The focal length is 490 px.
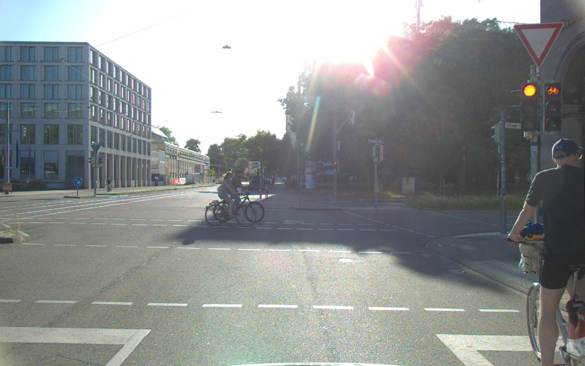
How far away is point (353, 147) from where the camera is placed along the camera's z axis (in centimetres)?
4417

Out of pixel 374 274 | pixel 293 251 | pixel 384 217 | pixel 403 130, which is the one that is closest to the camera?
pixel 374 274

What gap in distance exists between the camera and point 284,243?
493 inches

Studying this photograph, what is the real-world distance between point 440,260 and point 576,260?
689 cm

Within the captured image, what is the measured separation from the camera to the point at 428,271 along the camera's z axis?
349 inches

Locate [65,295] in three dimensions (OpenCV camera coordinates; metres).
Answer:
(-3.13, 1.49, 6.65)

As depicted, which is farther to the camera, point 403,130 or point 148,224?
point 403,130

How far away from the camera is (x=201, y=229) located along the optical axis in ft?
50.0

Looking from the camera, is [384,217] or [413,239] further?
[384,217]

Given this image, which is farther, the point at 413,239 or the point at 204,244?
the point at 413,239

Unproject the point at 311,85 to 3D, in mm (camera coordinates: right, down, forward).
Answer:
(1458, -9215, 50369)

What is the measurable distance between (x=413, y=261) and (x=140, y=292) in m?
5.66

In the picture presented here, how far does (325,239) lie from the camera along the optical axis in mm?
13404

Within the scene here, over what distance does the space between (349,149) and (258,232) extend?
101ft

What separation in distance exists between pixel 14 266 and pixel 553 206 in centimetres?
847

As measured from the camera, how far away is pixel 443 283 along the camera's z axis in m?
7.90

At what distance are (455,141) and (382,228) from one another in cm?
2966

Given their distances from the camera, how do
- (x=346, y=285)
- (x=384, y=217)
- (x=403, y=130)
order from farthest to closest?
(x=403, y=130) > (x=384, y=217) > (x=346, y=285)

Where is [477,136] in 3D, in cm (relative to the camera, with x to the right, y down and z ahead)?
(1571, -363, 4283)

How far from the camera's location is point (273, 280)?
7.82m

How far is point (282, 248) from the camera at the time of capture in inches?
457

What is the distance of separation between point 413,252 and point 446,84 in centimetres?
4466

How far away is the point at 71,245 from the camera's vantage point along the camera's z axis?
36.6ft
